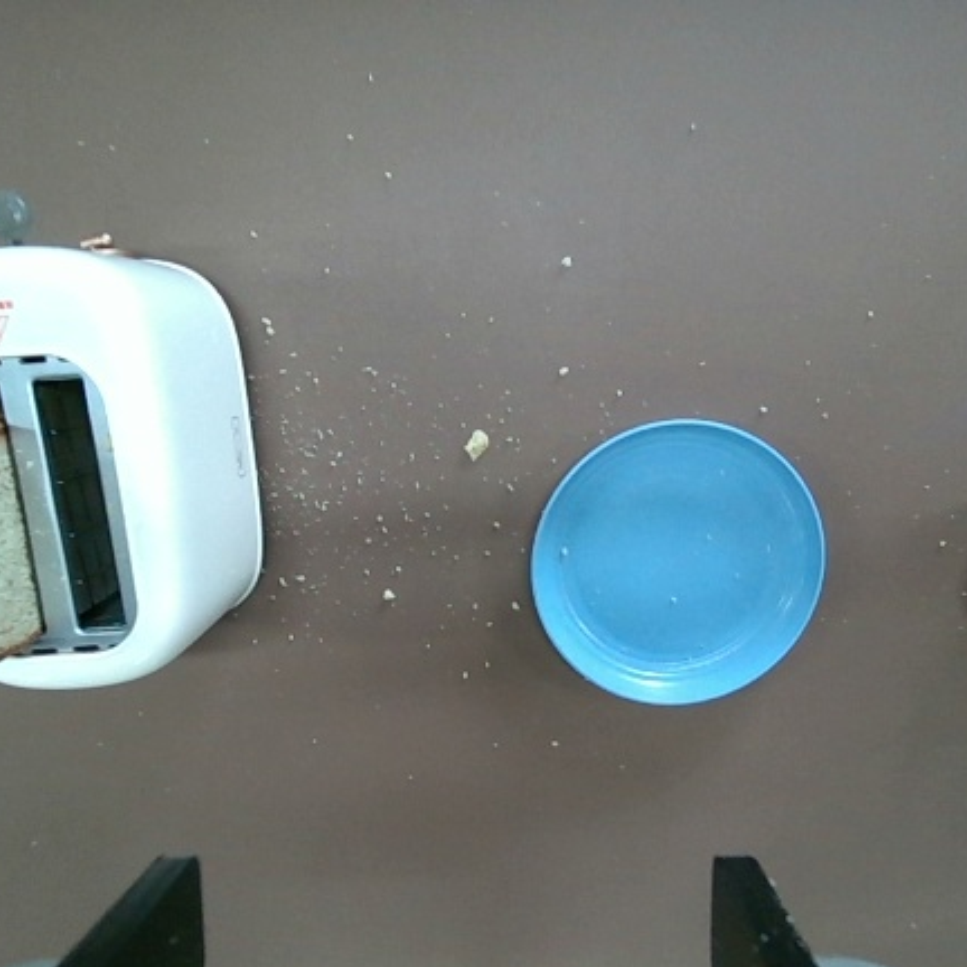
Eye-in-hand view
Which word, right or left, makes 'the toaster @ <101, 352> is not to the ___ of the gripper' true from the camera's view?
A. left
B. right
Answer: B.
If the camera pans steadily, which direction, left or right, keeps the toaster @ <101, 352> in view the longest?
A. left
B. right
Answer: A.
